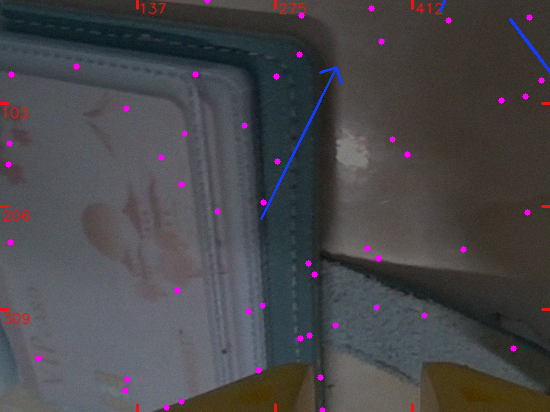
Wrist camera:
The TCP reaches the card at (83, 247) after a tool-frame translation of 0.05 metres left, 0.01 metres up and 0.03 metres forward.
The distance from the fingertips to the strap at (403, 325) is 0.02 metres.
